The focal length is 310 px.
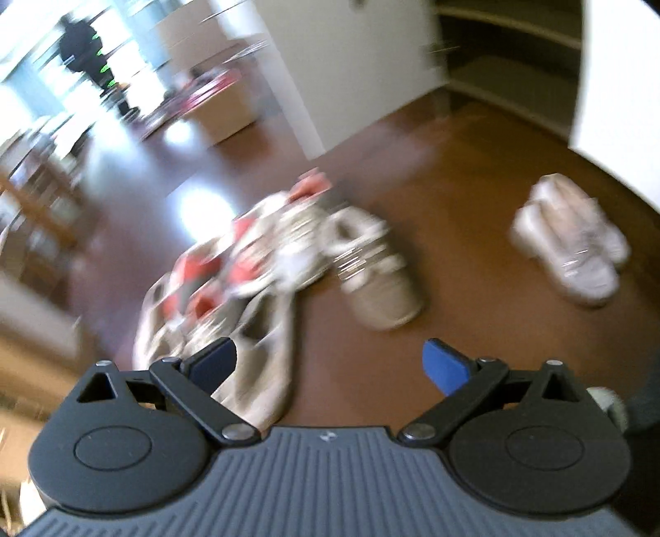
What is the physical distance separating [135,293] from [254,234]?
51.5 cm

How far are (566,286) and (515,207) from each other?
0.198 metres

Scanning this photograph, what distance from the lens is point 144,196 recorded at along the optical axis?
1.143 metres

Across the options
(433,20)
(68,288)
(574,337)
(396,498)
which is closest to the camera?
(396,498)

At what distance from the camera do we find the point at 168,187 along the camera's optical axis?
1.081 m

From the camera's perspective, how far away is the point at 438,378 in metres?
0.117

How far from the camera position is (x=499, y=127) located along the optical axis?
2.167ft

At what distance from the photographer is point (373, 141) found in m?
0.777

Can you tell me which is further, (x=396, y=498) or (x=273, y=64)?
(x=273, y=64)

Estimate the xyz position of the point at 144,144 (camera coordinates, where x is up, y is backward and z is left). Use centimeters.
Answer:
(79.5, -157.8, 117.1)

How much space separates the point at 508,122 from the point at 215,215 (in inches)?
34.14

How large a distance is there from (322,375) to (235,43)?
3.497 metres

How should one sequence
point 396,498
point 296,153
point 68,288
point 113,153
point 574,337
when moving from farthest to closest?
point 113,153 → point 68,288 → point 296,153 → point 574,337 → point 396,498

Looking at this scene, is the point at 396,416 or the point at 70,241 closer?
the point at 396,416

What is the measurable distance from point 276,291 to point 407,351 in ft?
0.895

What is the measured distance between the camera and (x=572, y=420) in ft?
0.167

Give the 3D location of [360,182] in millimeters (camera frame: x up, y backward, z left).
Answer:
(208, -709, -73)

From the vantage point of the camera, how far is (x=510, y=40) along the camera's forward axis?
1.946 ft

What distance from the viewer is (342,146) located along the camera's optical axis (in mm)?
804

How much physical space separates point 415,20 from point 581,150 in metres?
0.443

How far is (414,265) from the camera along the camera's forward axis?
1.825 ft

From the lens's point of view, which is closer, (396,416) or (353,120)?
(396,416)

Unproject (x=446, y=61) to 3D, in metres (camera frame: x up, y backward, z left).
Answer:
(0.528, -0.612, -0.295)
